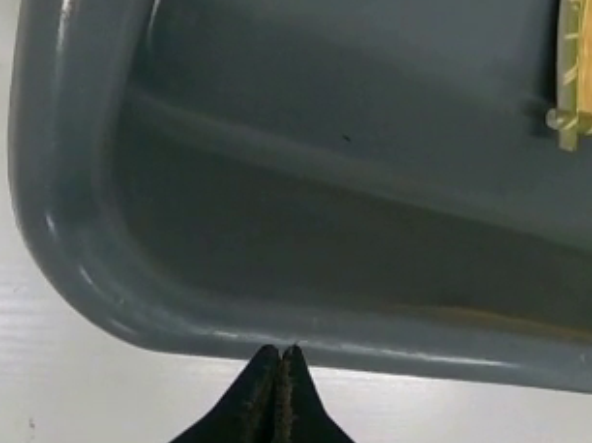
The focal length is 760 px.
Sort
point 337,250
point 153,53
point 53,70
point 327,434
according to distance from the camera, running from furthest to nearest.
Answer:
point 153,53
point 337,250
point 53,70
point 327,434

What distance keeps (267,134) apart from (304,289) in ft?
0.431

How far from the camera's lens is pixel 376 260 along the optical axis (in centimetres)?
26.9

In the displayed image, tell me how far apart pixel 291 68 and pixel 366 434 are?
0.677 feet

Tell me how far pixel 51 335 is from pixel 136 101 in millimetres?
108

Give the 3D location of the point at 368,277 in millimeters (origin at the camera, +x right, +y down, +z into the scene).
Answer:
(24, 19, 248)

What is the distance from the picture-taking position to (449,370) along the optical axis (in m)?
0.225

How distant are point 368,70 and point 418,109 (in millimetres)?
33

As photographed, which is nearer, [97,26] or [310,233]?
[97,26]

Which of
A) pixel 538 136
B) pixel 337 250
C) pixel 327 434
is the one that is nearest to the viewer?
pixel 327 434

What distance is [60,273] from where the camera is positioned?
17.1 cm

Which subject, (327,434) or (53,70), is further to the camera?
(53,70)

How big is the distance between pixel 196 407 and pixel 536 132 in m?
0.218

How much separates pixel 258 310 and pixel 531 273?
0.187 metres

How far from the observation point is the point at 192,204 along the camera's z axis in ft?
0.819

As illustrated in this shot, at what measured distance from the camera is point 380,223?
0.314 metres

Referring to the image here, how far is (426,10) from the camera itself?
34.0cm

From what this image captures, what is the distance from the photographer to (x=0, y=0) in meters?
0.279

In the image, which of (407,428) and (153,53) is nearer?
(153,53)

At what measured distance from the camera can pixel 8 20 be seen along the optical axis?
0.282 metres

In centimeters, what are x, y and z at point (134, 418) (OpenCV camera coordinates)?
(-7.6, 9.3, 35.5)

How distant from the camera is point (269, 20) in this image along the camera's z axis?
315 millimetres

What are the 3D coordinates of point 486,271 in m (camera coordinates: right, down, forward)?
(0.079, 0.021, 0.312)
